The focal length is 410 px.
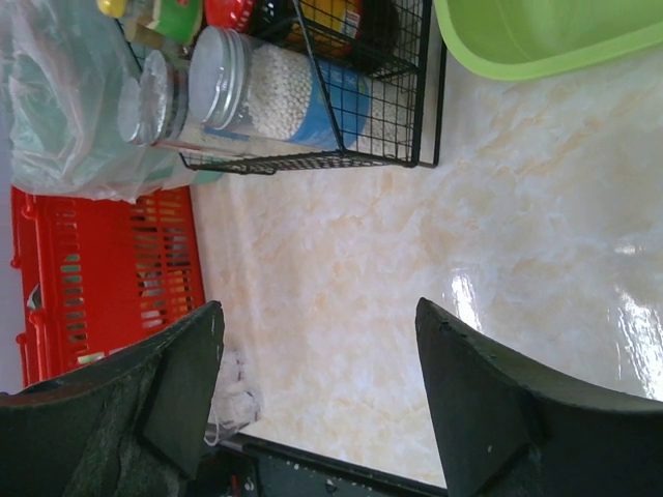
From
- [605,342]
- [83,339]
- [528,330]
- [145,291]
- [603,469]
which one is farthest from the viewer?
[145,291]

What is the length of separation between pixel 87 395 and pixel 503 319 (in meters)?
0.291

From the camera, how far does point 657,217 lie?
23.0 cm

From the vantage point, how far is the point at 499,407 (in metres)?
0.077

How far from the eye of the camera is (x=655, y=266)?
232 millimetres

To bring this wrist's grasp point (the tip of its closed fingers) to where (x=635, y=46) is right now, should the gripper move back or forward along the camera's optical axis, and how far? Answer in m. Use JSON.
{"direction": "forward", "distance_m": 0.021}

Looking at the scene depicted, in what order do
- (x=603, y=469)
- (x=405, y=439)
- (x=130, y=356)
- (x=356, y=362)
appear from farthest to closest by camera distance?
1. (x=356, y=362)
2. (x=405, y=439)
3. (x=130, y=356)
4. (x=603, y=469)

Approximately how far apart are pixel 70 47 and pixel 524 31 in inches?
15.63

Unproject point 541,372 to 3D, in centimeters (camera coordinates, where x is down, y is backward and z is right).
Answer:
(2.5, -8.3, 4.3)

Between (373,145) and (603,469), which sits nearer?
(603,469)

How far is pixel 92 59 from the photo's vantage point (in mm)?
395

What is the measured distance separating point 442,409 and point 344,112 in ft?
0.696

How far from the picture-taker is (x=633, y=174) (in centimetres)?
23.8

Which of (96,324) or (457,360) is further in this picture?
(96,324)

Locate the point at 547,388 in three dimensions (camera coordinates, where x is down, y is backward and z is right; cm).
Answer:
(2.4, -7.2, 3.9)

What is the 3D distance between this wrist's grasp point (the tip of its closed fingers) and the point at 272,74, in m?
0.164

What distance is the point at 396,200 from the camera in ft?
1.227

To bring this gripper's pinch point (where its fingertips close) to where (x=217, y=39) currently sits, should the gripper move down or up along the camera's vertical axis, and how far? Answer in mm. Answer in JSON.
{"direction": "up", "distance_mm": 140}

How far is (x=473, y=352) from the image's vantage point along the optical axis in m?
0.094

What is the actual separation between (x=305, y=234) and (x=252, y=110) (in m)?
0.244

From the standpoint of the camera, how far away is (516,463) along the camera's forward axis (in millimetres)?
71

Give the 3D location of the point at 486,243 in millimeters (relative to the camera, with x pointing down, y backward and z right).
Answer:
(-6, -310, 119)

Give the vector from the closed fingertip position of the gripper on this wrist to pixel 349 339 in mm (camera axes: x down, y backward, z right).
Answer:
(72, -280, 23)

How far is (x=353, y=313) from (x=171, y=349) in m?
0.335

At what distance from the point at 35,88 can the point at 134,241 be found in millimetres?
293

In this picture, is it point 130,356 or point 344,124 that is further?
point 344,124

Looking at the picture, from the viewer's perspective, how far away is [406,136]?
1.030 feet
